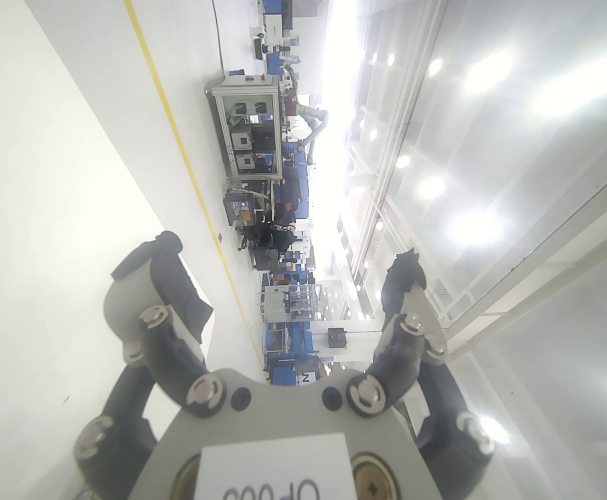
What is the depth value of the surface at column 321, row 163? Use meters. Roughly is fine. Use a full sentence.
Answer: The surface at column 321, row 163 has a depth from the camera of 5.6 metres.
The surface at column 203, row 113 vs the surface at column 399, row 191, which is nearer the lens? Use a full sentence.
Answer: Between the surface at column 203, row 113 and the surface at column 399, row 191, the one closer to the camera is the surface at column 203, row 113.
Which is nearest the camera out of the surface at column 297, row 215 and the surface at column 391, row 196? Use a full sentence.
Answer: The surface at column 297, row 215 and the surface at column 391, row 196 differ in depth, and the closer of them is the surface at column 297, row 215.
